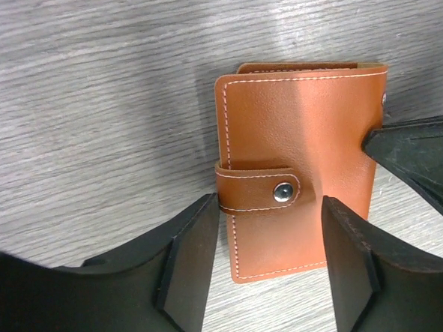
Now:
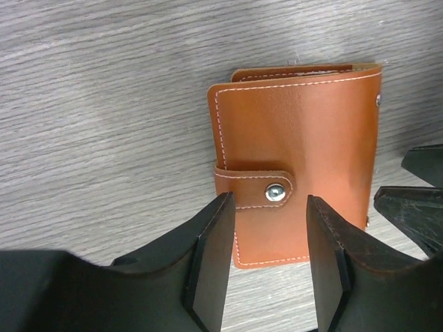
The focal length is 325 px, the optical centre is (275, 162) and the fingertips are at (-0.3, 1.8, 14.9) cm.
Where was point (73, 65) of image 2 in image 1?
[91, 77]
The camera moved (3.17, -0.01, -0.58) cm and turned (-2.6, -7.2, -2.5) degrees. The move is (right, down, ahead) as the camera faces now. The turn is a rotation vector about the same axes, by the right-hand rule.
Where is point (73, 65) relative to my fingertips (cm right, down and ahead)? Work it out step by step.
Same point in image 1: (91, 77)
Lens distortion: small
Without the rotation = (91, 77) rotated by (2.6, 7.2, 2.5) degrees = (144, 60)
Disparity in x = 144 - 73 = 71 px
Pixels from centre = 144 - 275 = -131 px
Depth = (focal length * move right - pixels from centre * move ahead) / disparity = (325 * 3.17 - (-131) * (-0.58)) / 71 = (1030.25 - 75.98) / 71 = 954.27 / 71 = 13.4 cm
Right of the camera = (x - centre x) * depth / focal length = (73 - 275) * 13.4 / 325 = -8.3 cm
Down from the camera = (y - centre y) * depth / focal length = (65 - 162) * 13.4 / 325 = -4.0 cm
Offset = (right, down, depth) - fingertips = (-8.3, -4.0, 13.4) - (-0.3, 1.8, 14.9) = (-8.0, -5.8, -1.5) cm
Is that point where the fingertips would close? no
